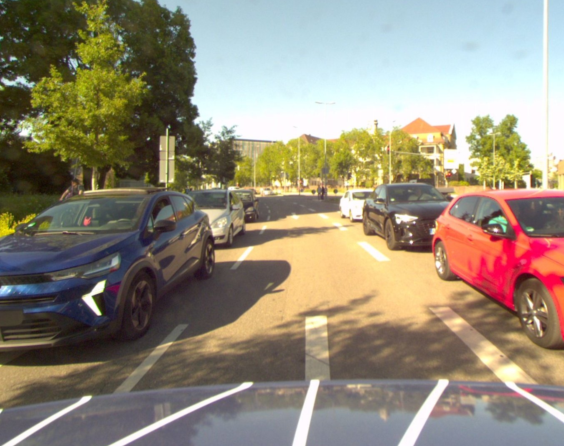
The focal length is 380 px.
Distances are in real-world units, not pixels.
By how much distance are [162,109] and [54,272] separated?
90.4 feet

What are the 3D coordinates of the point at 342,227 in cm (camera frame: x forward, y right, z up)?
(1544, 251, -15)

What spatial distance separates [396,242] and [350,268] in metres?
1.40

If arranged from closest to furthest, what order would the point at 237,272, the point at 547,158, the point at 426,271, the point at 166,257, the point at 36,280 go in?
the point at 36,280 → the point at 166,257 → the point at 426,271 → the point at 237,272 → the point at 547,158

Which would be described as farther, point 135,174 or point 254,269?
point 135,174

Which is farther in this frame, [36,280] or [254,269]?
[254,269]

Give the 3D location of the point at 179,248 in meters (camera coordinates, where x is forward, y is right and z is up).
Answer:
(5.50, -1.41, -0.33)

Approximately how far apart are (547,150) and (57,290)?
601 inches

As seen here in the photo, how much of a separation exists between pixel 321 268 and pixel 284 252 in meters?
2.59

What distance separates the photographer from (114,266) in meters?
4.04

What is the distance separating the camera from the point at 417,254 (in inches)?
350

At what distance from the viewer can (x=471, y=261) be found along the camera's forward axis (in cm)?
463

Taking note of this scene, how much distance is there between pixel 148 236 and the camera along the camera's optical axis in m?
4.84

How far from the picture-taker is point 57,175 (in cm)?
3956

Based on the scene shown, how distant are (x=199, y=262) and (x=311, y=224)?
11039 mm

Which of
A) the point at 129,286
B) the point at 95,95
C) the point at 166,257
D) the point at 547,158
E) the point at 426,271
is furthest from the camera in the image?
the point at 547,158

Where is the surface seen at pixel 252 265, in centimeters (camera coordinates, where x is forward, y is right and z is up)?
(865, -60, -92)

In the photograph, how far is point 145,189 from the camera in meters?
46.3

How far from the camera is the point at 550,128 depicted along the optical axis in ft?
42.1

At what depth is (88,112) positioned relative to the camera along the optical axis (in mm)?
9083

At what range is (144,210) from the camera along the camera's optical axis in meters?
5.09

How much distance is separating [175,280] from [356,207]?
11731mm

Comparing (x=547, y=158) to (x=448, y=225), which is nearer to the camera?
(x=448, y=225)
